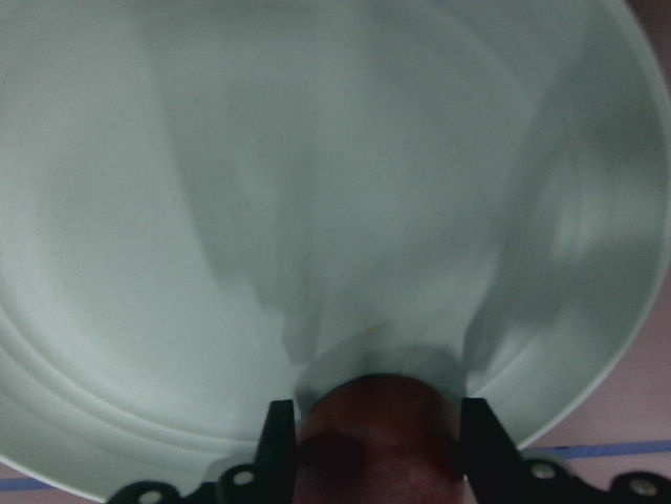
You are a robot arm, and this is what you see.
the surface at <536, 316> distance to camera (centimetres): 15.1
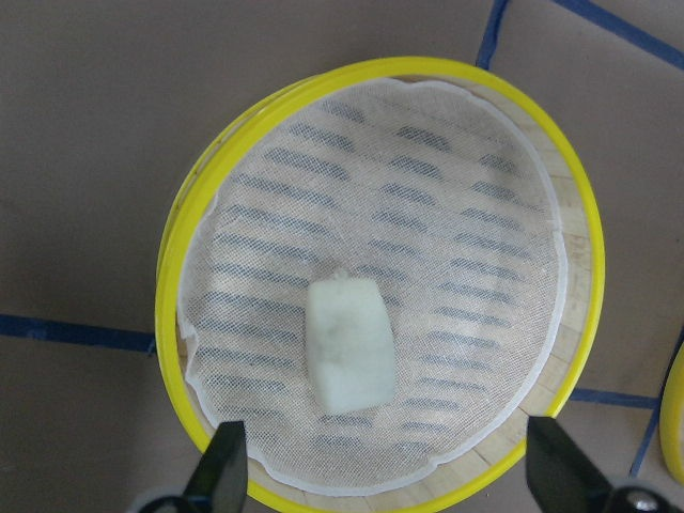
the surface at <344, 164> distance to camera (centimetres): 23.5
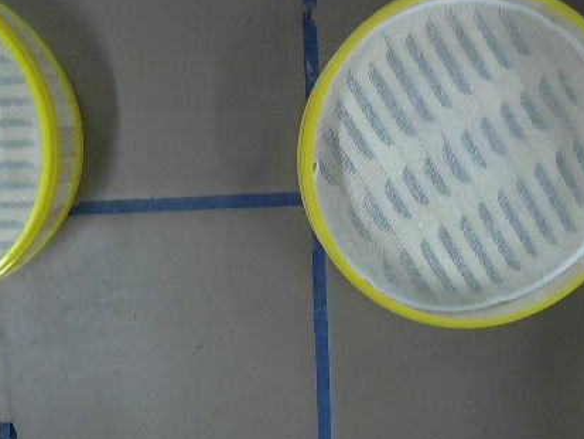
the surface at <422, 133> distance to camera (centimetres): 45.7
